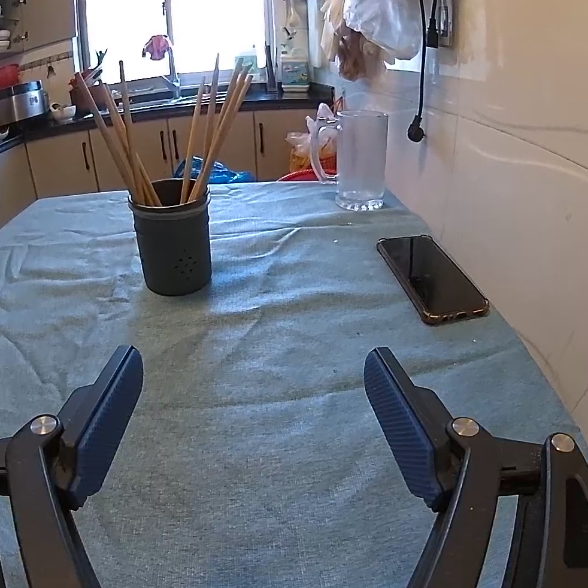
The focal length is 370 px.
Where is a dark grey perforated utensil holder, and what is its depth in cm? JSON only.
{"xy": [170, 232], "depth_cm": 33.7}
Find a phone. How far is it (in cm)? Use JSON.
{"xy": [433, 281], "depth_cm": 36.1}
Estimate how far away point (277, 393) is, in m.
0.259
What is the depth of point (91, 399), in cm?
8.3
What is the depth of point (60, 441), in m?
0.067
